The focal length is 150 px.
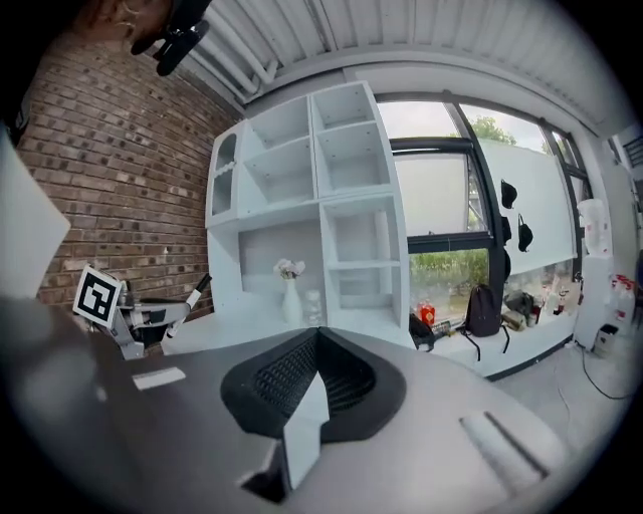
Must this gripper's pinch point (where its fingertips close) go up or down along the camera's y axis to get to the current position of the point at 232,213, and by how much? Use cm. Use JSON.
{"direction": "up", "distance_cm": 25.9}

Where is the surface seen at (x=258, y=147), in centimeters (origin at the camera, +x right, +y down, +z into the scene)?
(-38.6, -68.0, 80.0)

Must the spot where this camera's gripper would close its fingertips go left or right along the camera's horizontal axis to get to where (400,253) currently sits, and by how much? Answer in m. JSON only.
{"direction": "right", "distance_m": 0.275}

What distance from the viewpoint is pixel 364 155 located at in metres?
0.71

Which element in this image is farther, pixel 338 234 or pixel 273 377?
pixel 338 234

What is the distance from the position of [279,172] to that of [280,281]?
0.69m

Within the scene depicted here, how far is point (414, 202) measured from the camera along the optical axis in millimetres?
1106

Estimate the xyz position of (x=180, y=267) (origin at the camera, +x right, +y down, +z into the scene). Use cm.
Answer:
(-81.0, 7.4, 69.5)

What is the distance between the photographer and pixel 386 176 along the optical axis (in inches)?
20.83

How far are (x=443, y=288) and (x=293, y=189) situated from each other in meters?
1.38

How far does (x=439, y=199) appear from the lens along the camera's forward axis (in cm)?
104.7

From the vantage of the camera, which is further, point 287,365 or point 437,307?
point 437,307

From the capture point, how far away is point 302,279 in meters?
0.93

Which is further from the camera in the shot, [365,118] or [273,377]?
[365,118]

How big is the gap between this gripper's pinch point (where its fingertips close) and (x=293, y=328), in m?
0.56

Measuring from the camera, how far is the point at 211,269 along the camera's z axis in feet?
2.53

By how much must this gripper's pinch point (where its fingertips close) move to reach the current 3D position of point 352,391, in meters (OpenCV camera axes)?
(0.025, 0.023, -0.039)

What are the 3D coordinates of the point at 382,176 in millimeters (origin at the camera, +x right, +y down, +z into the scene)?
(286, -362, 623)

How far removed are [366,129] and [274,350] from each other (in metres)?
0.77

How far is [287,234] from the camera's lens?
3.083 ft

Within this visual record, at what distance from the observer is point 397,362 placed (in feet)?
0.20

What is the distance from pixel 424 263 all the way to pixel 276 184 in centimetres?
123.9

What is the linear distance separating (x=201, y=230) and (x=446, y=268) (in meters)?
1.85

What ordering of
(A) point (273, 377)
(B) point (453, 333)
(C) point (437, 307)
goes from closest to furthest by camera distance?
(A) point (273, 377) < (B) point (453, 333) < (C) point (437, 307)

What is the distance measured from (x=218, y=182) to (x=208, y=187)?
0.327 ft

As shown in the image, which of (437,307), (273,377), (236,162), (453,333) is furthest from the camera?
(437,307)

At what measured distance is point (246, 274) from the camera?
3.433ft
